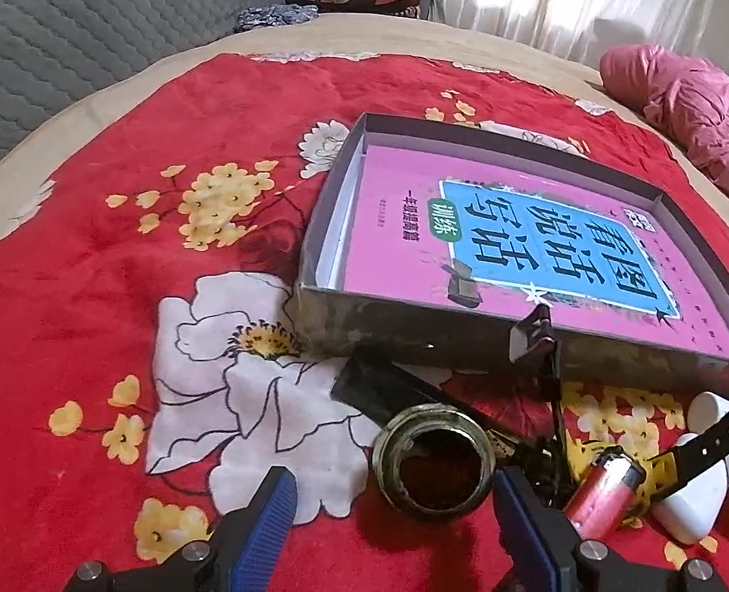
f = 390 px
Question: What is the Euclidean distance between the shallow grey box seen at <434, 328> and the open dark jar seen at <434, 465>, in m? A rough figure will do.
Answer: approximately 0.05 meters

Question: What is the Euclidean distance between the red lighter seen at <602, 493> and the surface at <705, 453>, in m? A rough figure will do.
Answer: approximately 0.05 meters

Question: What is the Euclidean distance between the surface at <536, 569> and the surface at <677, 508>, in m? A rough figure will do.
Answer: approximately 0.11 meters

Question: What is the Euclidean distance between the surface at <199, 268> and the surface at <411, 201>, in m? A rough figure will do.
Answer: approximately 0.14 meters

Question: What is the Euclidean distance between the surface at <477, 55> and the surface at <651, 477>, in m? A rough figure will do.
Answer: approximately 1.02 meters

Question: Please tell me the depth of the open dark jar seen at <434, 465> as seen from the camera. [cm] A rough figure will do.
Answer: approximately 13 centimeters

